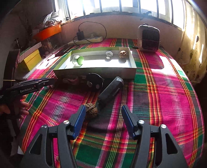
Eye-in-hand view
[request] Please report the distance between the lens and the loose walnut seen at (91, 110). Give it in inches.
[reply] 5.1 inches from the camera.
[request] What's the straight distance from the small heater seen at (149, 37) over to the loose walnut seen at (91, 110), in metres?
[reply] Close to 0.362 metres.
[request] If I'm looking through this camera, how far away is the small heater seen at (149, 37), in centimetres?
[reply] I'd say 25.8 centimetres.
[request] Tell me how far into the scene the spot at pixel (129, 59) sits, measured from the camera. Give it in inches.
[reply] About 10.3 inches.
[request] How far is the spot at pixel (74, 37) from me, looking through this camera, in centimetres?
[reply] Roughly 56.1 centimetres from the viewpoint.
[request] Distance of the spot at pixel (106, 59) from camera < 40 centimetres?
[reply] yes
